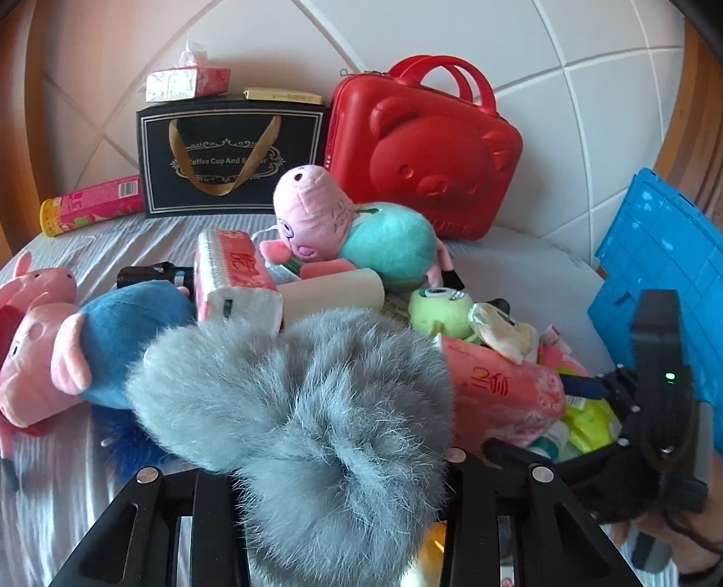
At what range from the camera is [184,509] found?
60 mm

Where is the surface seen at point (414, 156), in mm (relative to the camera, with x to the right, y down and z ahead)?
(72, -185, 373)

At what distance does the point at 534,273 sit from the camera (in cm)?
53.2

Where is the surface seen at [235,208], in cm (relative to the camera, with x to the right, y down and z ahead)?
(-19.4, -13.6, 42.8)

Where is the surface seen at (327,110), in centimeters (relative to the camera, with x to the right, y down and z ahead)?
(-4.4, -25.7, 36.4)

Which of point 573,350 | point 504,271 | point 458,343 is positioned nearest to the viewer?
point 458,343

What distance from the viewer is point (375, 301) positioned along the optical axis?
10.93 inches

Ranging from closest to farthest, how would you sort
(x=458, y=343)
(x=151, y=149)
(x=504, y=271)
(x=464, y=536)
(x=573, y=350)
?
1. (x=464, y=536)
2. (x=458, y=343)
3. (x=151, y=149)
4. (x=573, y=350)
5. (x=504, y=271)

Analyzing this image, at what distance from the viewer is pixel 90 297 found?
0.820 feet

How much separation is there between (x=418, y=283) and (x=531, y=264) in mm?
393

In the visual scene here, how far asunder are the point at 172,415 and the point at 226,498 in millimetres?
26

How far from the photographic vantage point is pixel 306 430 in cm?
6.6

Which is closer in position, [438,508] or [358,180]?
[438,508]

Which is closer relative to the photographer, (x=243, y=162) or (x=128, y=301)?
(x=128, y=301)

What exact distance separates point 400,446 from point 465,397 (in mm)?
135

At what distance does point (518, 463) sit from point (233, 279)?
20.2 centimetres

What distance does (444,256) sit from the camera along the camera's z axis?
12.98 inches

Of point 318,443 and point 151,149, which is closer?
point 318,443

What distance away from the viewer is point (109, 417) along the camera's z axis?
14.7cm

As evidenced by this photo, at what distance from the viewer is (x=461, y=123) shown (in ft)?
1.167

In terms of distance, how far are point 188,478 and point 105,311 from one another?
14.2cm

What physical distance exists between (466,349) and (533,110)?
1.971 feet

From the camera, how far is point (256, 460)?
2.58 inches
